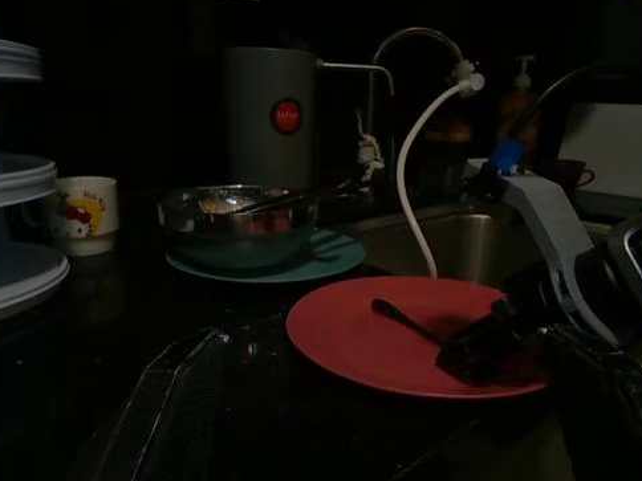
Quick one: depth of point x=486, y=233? Approximately 103 cm
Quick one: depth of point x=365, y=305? Approximately 49 cm
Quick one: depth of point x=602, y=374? Approximately 8 cm
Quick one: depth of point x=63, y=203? Approximately 61 cm
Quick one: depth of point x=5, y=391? Approximately 36 cm
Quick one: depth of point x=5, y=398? Approximately 35 cm
